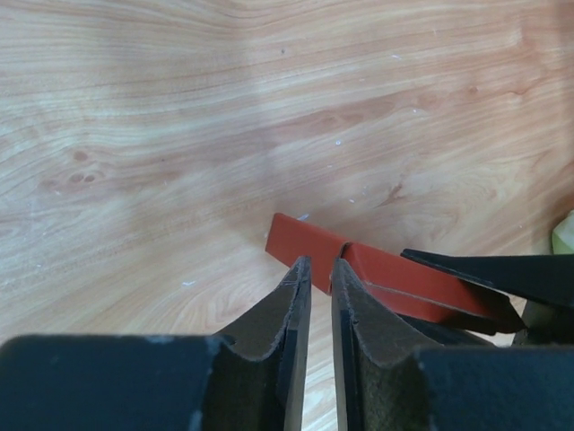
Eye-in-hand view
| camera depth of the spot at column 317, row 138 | 24.6 centimetres |
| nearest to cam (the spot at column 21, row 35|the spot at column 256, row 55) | The spot at column 21, row 35 |
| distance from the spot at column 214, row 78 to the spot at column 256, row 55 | 2.8 centimetres |
